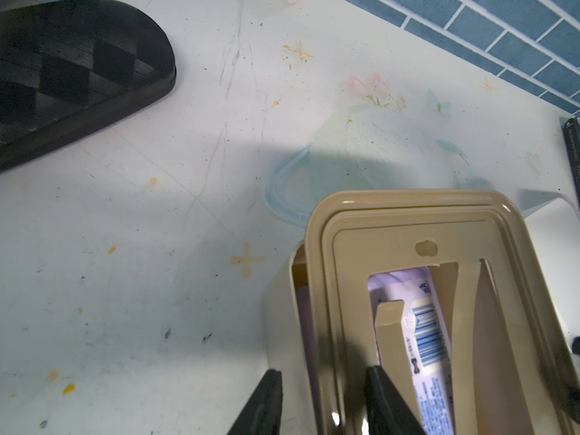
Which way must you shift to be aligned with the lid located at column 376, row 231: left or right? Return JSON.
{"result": "right"}
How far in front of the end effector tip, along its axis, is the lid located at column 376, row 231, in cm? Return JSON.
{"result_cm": 4}
